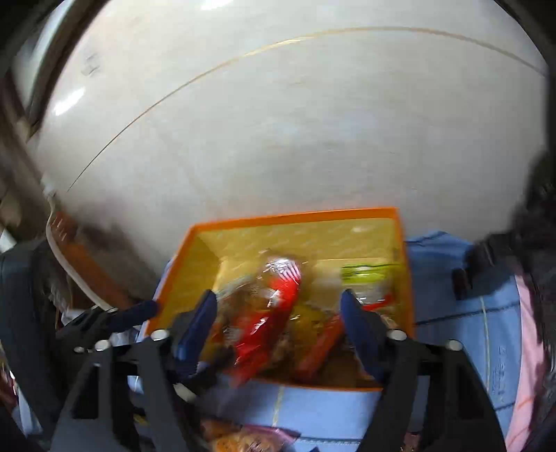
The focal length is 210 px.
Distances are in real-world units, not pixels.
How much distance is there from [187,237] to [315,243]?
0.215 metres

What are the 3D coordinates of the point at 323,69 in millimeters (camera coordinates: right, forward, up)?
(40, 147, 149)

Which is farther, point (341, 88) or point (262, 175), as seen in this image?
point (262, 175)

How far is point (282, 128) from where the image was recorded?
0.205 metres

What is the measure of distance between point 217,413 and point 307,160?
1.260 ft

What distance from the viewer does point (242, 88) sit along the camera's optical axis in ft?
0.573

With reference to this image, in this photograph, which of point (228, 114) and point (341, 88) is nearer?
point (341, 88)

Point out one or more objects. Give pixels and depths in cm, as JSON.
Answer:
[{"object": "box", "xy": [295, 217], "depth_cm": 30.0}]

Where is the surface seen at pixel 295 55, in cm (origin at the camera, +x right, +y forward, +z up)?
(1.4, 14.1, 16.1)

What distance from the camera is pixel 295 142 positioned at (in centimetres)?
21.5

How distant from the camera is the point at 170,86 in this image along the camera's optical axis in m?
0.174

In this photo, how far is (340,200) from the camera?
0.870 feet

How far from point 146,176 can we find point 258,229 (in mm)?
209

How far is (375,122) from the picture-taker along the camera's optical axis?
176 mm

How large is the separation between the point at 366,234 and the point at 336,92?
0.656 ft

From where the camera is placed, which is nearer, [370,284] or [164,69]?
[164,69]

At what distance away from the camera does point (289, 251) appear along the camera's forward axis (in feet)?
1.190

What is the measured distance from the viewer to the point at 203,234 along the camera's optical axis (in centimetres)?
37.1
